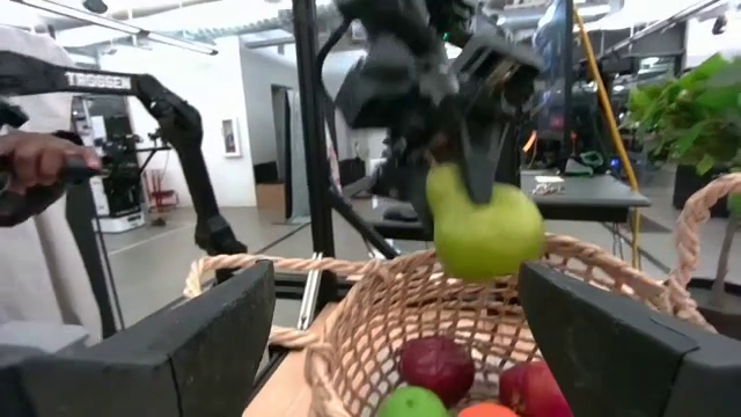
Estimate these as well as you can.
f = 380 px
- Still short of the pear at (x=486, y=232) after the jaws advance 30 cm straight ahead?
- nope
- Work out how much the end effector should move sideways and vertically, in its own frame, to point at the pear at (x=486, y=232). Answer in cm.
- right 6.8 cm / down 4.5 cm
